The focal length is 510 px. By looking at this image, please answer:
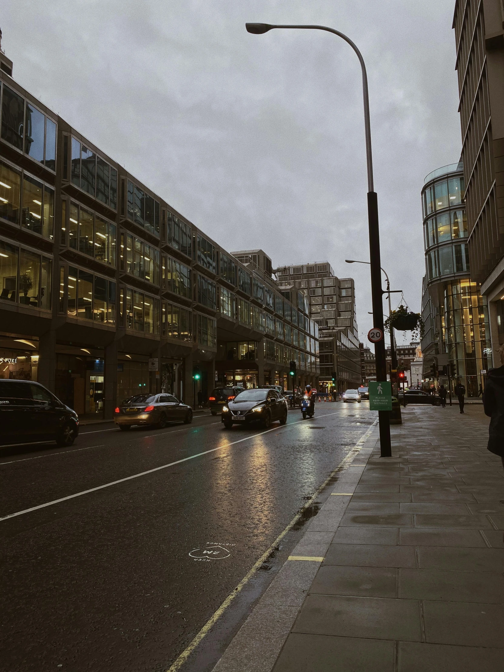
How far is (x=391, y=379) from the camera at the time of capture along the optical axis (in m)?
28.5

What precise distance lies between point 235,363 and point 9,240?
1598 inches

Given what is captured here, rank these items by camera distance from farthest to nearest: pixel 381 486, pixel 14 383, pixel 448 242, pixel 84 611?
pixel 448 242 > pixel 14 383 > pixel 381 486 > pixel 84 611

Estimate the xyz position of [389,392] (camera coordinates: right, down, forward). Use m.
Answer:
(2.94, 1.21, 10.80)

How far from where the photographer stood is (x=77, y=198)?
28922mm

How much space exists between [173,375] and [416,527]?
38.3m

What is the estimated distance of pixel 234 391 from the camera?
3116 cm

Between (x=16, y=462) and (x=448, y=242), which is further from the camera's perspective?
(x=448, y=242)

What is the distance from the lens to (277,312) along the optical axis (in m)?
74.1

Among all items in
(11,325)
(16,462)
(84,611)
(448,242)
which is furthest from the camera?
(448,242)

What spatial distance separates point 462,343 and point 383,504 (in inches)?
1874

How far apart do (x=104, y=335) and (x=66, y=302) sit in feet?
14.7

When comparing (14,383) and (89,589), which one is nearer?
(89,589)

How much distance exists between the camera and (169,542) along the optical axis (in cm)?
531

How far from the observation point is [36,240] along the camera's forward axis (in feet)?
83.7

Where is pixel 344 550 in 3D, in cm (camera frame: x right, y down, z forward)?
(85, 197, 463)

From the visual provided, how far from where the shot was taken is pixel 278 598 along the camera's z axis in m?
3.65

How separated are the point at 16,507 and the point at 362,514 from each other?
4.65 meters

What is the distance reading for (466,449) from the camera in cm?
1197

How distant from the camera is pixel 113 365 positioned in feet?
106

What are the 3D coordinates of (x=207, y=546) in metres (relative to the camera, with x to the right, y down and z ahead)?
(-0.45, 2.16, 5.17)

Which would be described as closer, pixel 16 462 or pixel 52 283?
pixel 16 462

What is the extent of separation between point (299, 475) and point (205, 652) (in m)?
6.56
